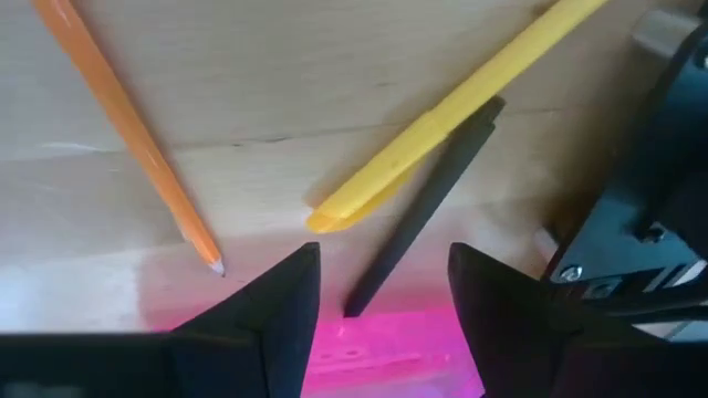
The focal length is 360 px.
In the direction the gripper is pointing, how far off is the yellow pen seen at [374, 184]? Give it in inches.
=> 1.3 in
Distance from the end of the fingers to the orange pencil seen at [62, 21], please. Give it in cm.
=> 10.7 cm
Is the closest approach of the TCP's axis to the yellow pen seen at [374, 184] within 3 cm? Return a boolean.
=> true
